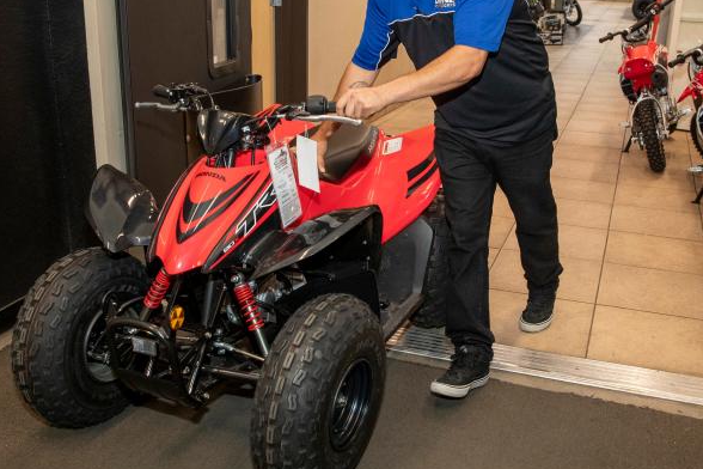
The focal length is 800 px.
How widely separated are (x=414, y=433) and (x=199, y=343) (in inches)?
30.3

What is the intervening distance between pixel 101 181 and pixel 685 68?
247 inches

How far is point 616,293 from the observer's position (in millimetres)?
3557

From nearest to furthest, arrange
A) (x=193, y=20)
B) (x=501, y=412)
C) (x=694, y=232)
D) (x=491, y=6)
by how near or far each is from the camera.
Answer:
1. (x=491, y=6)
2. (x=501, y=412)
3. (x=193, y=20)
4. (x=694, y=232)

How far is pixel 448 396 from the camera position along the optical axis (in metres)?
2.64

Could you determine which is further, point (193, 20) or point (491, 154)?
point (193, 20)

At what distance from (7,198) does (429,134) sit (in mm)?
1570

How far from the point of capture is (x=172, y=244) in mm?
2089

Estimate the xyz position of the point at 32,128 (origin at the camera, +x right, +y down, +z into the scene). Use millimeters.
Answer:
(-1186, -395, 2990)

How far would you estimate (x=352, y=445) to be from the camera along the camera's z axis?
2.20 m

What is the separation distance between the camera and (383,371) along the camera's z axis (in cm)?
227

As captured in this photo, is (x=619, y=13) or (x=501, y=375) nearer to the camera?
(x=501, y=375)

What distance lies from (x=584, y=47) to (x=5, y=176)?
10746 mm

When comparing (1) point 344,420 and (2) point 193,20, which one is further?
(2) point 193,20

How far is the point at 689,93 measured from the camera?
516cm

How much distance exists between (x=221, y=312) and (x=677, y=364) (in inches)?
67.0

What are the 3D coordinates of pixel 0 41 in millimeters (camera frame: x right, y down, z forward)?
(-1226, -675, 2793)

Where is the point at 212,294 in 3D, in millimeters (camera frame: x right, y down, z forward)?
(-376, 162, 2188)

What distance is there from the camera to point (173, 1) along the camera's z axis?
3475 mm

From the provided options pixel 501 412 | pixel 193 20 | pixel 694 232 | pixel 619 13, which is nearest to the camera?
pixel 501 412

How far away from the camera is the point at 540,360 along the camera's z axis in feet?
9.62

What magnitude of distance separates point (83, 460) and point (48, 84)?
4.74ft

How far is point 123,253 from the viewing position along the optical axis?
2.42 m
